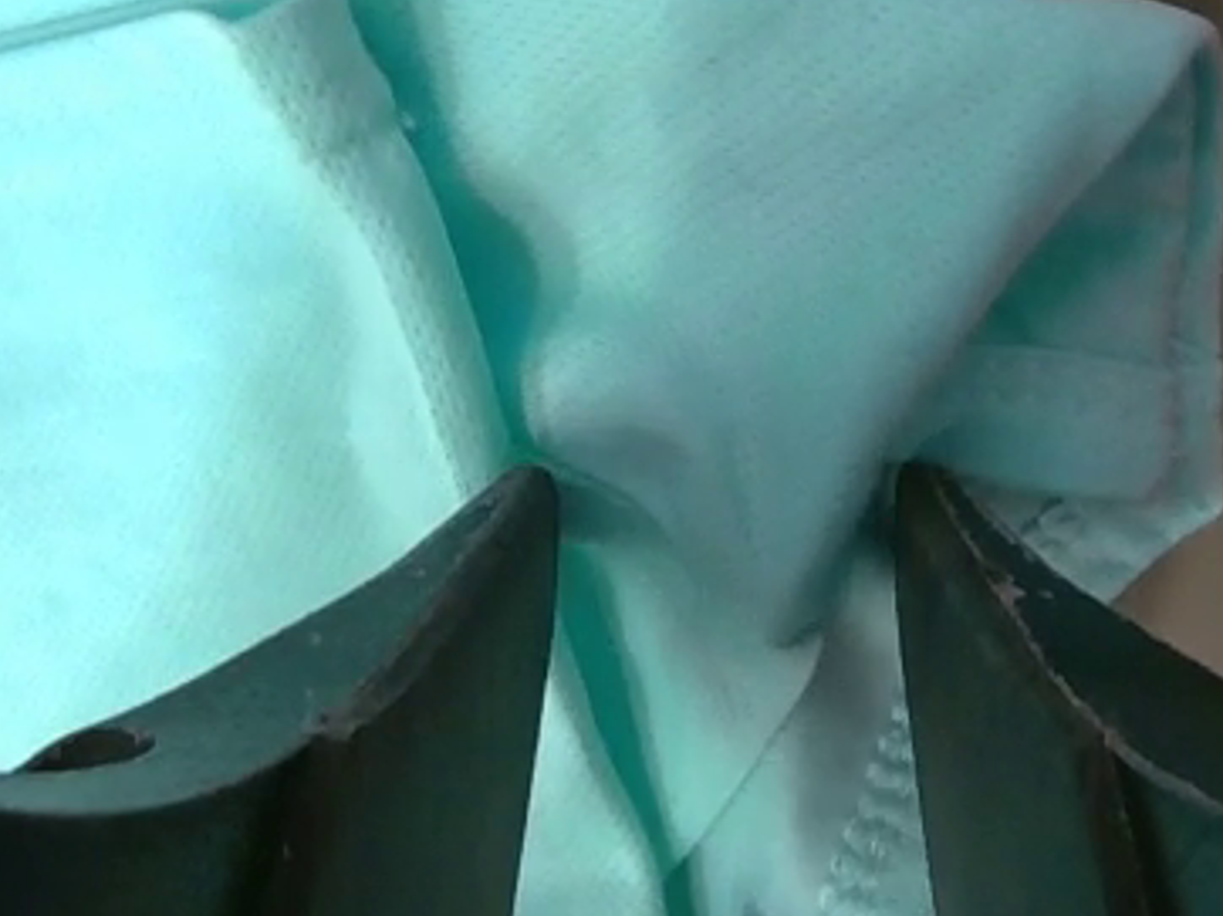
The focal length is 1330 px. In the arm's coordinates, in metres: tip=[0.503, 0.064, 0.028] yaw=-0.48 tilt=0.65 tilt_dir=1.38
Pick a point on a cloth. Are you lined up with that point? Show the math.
Cloth: at (197, 163)
Spot straight below the gripper: (723, 491)
Error right in the picture ≈ -0.056 m
Error up in the picture ≈ 0.036 m
Picture right, in the arm's axes = (cos(yaw), sin(yaw)) = (cos(-0.48), sin(-0.48)) = (0.887, -0.462)
Picture up, in the arm's axes = (-sin(yaw), cos(yaw)) = (0.462, 0.887)
Move = error right * picture right + error up * picture up = -0.056 * (0.887, -0.462) + 0.036 * (0.462, 0.887) = (-0.033, 0.058) m
Target = tip + move = (0.503, 0.064) + (-0.033, 0.058) = (0.470, 0.122) m
Length of the move = sqrt((-0.033)^2 + 0.058^2) = 0.067 m
Lined up (within 0.02 m)? 0.067 >= 0.02, so no
